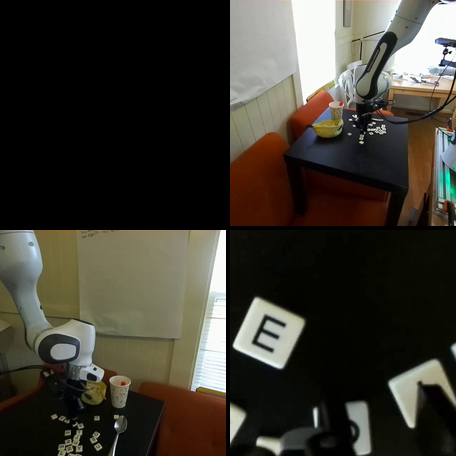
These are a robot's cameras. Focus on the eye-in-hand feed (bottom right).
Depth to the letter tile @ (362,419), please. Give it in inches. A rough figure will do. 7 inches
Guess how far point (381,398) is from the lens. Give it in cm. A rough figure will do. 18 centimeters
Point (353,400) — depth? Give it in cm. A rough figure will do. 18 centimeters
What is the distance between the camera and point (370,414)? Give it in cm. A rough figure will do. 18 centimeters
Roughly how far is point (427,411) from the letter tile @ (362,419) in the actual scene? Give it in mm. 26 millimeters
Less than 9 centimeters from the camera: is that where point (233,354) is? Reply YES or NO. NO
